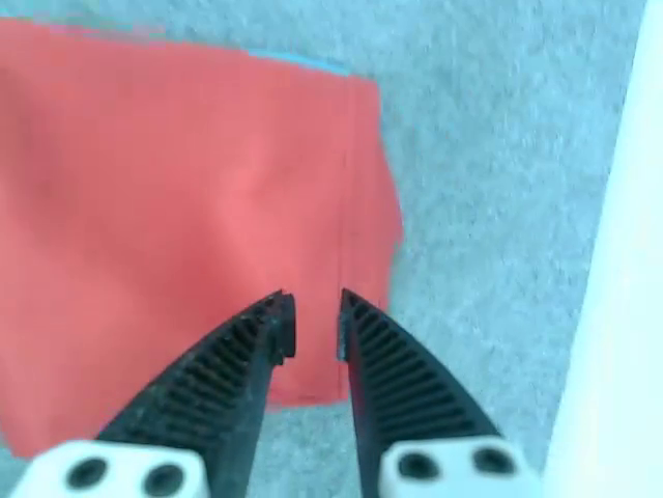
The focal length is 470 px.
Quick one: depth of point (x=445, y=174)? Round it. Use a full sentence.
Answer: Looking through the camera, point (x=445, y=174) is about 27 cm away.
How much farther from the camera is point (x=476, y=145) than point (x=147, y=442)? Round it. Use a full sentence.
Answer: Seen from the camera, point (x=476, y=145) lies further off than point (x=147, y=442) by about 20 cm.
What's the camera's distance to point (x=45, y=247)? Round it. Use a full sentence.
Answer: Along the camera's viewing axis, point (x=45, y=247) is 18 cm out.
Is point (x=362, y=66) farther from the camera than point (x=163, y=61), or is it the other way around? Use a full sentence.
Answer: For point (x=362, y=66) versus point (x=163, y=61), the deeper object is point (x=362, y=66).
please estimate depth for point (x=201, y=78)
Round it. Use a full sentence.
Answer: Along the camera's viewing axis, point (x=201, y=78) is 19 cm out.
How far off is point (x=476, y=145) from point (x=163, y=61)? Round it. Use a full sentence.
Answer: Measured in 3D, the distance from point (x=163, y=61) to point (x=476, y=145) is 18 cm.
